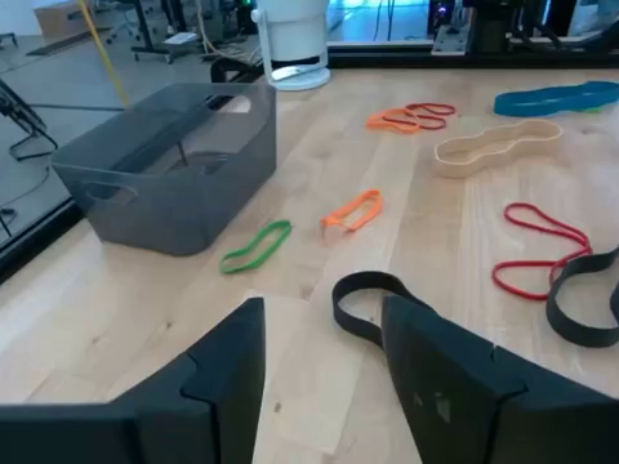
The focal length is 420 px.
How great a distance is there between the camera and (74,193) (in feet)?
1.088

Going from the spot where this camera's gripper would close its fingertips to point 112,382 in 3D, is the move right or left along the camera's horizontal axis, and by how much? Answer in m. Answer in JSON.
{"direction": "left", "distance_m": 0.124}

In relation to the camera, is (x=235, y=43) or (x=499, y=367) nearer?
(x=499, y=367)

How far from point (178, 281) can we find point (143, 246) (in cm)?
5.9

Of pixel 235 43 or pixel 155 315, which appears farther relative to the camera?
pixel 235 43

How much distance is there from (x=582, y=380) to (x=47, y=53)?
6.248 metres

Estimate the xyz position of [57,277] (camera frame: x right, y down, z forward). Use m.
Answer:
(-0.209, 0.038, 0.331)

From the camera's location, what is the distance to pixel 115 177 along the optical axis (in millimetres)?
300

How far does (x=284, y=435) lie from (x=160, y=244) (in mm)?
191

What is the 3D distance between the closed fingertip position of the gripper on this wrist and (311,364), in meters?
0.153

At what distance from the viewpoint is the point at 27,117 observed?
255.7 cm

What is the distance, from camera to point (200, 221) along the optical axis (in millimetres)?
329

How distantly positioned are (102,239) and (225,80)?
43.3cm

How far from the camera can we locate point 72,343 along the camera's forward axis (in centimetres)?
27.3

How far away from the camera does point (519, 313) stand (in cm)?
27.2

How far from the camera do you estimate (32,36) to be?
5629 mm

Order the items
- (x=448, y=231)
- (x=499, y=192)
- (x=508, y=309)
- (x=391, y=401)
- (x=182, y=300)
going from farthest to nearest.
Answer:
(x=499, y=192) > (x=448, y=231) > (x=182, y=300) > (x=508, y=309) > (x=391, y=401)

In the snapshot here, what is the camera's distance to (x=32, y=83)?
398.0cm

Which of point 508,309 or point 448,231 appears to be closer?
point 508,309

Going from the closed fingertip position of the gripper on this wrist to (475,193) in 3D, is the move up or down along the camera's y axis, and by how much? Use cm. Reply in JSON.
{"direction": "up", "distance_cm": 5.4}

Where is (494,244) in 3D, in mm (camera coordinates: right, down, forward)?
(141, 10, 329)

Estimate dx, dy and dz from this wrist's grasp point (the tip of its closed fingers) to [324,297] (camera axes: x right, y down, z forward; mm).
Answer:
(7, 26, 186)

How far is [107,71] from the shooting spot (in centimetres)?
402.6

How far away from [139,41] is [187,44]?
0.801 meters

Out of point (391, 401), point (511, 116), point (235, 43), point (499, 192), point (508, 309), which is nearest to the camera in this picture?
point (391, 401)

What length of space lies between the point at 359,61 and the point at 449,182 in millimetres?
391

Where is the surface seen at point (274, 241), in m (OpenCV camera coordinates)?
(-0.031, 0.008, 0.351)
